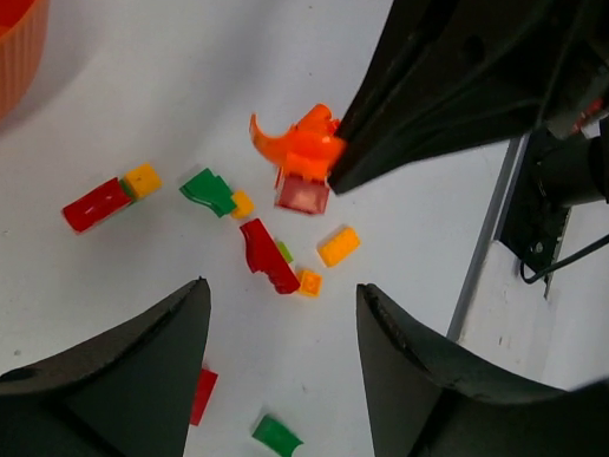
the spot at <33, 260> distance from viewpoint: 25.0 centimeters.
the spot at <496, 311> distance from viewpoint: 42.9 centimeters.
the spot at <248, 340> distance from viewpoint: 30.6 centimeters.
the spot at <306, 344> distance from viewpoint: 32.8 centimeters.
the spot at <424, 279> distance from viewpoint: 39.5 centimeters.
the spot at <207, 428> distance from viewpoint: 28.4 centimeters.
